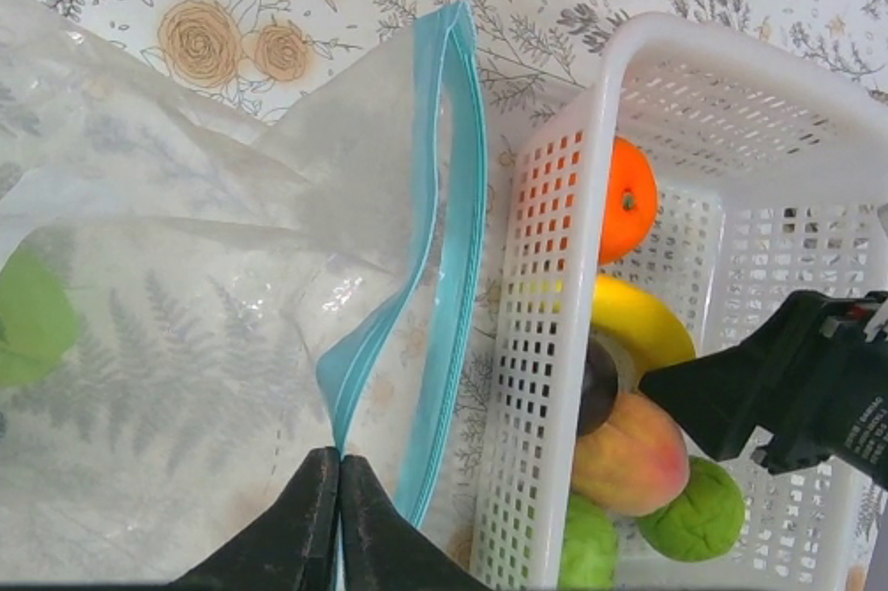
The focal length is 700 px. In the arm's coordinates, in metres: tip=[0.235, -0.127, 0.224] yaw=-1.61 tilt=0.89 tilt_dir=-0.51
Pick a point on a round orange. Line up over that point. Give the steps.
Round orange: at (631, 198)
Going straight down, the gripper lands at: (131, 382)
Error right in the picture ~ 0.252 m
Error up in the picture ~ 0.096 m
Picture right, in the arm's axes = (cos(yaw), sin(yaw)) = (cos(-1.61), sin(-1.61)) = (-0.039, -0.999)
Picture up, in the arm's axes = (-sin(yaw), cos(yaw)) = (0.999, -0.039)
Move = error right * picture right + error up * picture up = 0.252 * (-0.039, -0.999) + 0.096 * (0.999, -0.039) = (0.086, -0.255) m
Target = tip + move = (0.235, -0.127) + (0.086, -0.255) = (0.321, -0.382) m
Length of the move = sqrt(0.086**2 + (-0.255)**2) = 0.269 m
Lined up before moving (within 0.02 m)? 0.269 >= 0.02, so no
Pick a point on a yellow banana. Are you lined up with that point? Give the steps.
Yellow banana: at (631, 316)
Going straight down, the gripper lands at: (131, 382)
Error right in the picture ~ 0.276 m
Error up in the picture ~ 0.031 m
Picture right, in the arm's axes = (cos(yaw), sin(yaw)) = (cos(-1.61), sin(-1.61)) = (-0.039, -0.999)
Picture up, in the arm's axes = (-sin(yaw), cos(yaw)) = (0.999, -0.039)
Move = error right * picture right + error up * picture up = 0.276 * (-0.039, -0.999) + 0.031 * (0.999, -0.039) = (0.020, -0.277) m
Target = tip + move = (0.235, -0.127) + (0.020, -0.277) = (0.255, -0.404) m
Length of the move = sqrt(0.020**2 + (-0.277)**2) = 0.278 m
Lined up (within 0.02 m)? 0.278 >= 0.02, so no
